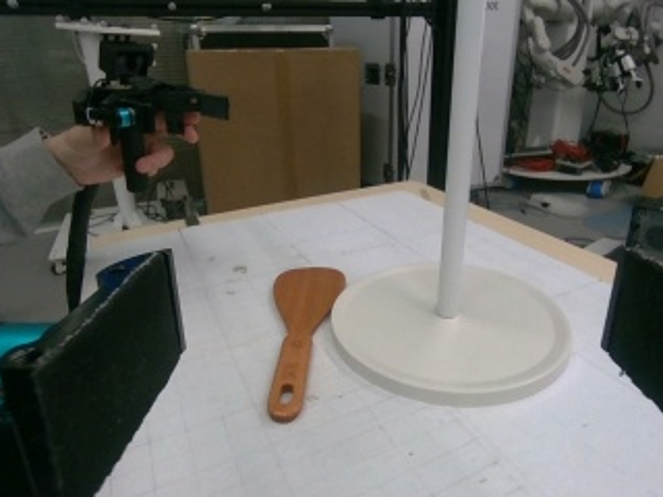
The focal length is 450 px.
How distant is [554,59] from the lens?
268.8cm

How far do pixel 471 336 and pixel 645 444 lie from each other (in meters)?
0.135

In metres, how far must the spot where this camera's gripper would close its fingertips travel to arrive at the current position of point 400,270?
0.383

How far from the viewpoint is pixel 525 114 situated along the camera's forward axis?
3.070 metres

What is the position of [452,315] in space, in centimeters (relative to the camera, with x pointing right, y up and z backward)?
(10.8, -6.0, -39.8)

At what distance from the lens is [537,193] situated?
2748mm

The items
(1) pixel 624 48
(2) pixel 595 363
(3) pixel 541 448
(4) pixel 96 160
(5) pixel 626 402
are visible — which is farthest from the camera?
(1) pixel 624 48

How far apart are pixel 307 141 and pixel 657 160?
1.955 metres

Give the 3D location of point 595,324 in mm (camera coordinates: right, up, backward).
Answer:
(238, -68, -398)

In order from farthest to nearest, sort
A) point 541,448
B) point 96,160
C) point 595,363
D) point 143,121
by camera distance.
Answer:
point 96,160 > point 143,121 > point 595,363 > point 541,448

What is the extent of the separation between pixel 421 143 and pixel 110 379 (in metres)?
1.783

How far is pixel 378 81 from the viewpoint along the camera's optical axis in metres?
2.338

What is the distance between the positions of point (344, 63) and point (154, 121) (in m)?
1.659

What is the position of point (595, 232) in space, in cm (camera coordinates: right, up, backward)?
(129.0, 7.6, -215.7)

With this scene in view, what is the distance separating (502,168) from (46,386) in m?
3.036

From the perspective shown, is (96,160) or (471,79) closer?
(471,79)

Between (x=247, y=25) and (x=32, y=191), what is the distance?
1890 millimetres

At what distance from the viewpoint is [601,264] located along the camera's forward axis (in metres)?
0.508

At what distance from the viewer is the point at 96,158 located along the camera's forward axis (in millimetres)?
462

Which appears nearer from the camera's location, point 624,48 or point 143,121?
point 143,121

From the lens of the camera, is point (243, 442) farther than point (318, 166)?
No

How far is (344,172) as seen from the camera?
2087 millimetres

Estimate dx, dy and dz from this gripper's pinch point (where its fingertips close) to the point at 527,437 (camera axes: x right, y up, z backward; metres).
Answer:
(0.114, -0.116, -0.173)

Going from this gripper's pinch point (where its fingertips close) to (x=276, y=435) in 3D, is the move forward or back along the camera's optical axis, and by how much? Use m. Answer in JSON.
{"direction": "forward", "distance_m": 0.188}

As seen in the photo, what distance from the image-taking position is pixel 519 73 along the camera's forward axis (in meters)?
2.922

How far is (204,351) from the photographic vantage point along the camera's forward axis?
1.288 feet

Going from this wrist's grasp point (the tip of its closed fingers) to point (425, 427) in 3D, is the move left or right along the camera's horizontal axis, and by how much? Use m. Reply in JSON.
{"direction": "right", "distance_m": 0.051}
